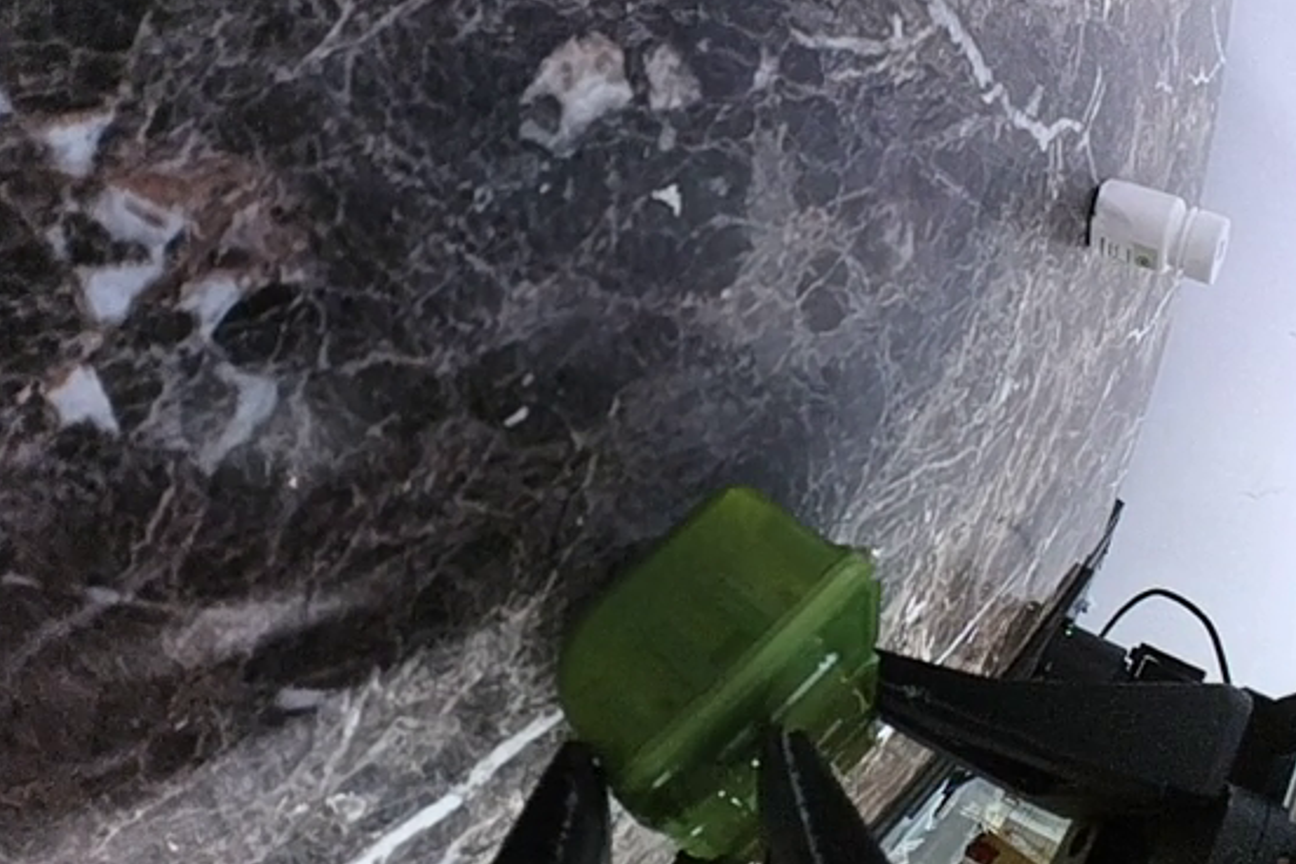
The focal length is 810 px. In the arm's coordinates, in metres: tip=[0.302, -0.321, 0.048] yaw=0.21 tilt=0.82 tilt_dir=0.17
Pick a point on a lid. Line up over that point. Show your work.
Lid: pixel (1207, 238)
Where the gripper would land: (687, 767)
Gap right in the image ≈ 0.253 m
Gap up in the image ≈ 0.015 m
Image right, in the arm's axes = (cos(yaw), sin(yaw)) = (cos(0.21), sin(0.21)) = (0.978, 0.208)
Image up, in the arm's axes = (-sin(yaw), cos(yaw)) = (-0.208, 0.978)
Move = gap right × image right + gap up × image up = 0.253 × (0.978, 0.208) + 0.015 × (-0.208, 0.978) = (0.244, 0.067) m
Target = tip + move = (0.302, -0.321) + (0.244, 0.067) = (0.546, -0.254) m
Distance to move = √(0.244² + 0.067²) = 0.253 m
Lined up already (within 0.02 m)? 0.253 ≥ 0.02, so no
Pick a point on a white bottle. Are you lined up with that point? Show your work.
White bottle: pixel (1144, 226)
Where the gripper would land: (687, 767)
Gap right in the image ≈ 0.251 m
Gap up in the image ≈ 0.013 m
Image right, in the arm's axes = (cos(yaw), sin(yaw)) = (cos(0.21), sin(0.21)) = (0.978, 0.208)
Image up, in the arm's axes = (-sin(yaw), cos(yaw)) = (-0.208, 0.978)
Move = gap right × image right + gap up × image up = 0.251 × (0.978, 0.208) + 0.013 × (-0.208, 0.978) = (0.243, 0.065) m
Target = tip + move = (0.302, -0.321) + (0.243, 0.065) = (0.545, -0.256) m
Distance to move = √(0.243² + 0.065²) = 0.252 m
Lined up (within 0.02 m)? 0.252 ≥ 0.02, so no
